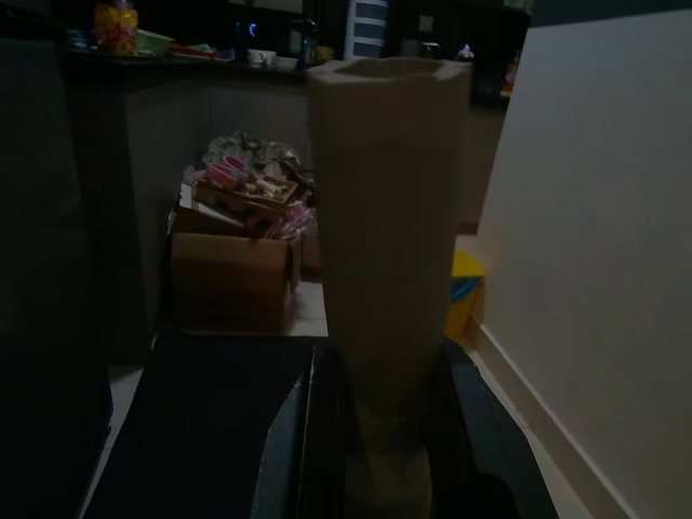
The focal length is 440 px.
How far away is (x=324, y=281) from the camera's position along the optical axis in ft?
0.261

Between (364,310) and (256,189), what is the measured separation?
126.9cm

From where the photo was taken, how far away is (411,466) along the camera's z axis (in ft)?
0.304

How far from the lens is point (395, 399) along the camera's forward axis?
0.283 ft

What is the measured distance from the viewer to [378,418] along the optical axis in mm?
86

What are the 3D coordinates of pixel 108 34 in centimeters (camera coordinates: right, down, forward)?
(-72.0, -67.0, 133.6)

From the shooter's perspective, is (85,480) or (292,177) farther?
(292,177)

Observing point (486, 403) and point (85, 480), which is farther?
point (85, 480)

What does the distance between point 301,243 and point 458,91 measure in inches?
49.00

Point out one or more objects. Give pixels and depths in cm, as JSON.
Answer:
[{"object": "pale broom handle", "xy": [383, 248], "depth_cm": 7.1}]

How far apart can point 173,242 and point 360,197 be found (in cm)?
116.3

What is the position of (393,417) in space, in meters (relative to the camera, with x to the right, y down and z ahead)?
(0.010, 0.033, 0.087)

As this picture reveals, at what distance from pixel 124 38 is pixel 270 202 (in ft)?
2.332

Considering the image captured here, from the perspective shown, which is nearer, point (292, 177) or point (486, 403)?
point (486, 403)

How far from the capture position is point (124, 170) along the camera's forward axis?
0.886m

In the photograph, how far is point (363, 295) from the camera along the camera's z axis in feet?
0.247

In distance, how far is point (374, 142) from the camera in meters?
0.064

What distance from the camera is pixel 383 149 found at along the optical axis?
64 mm
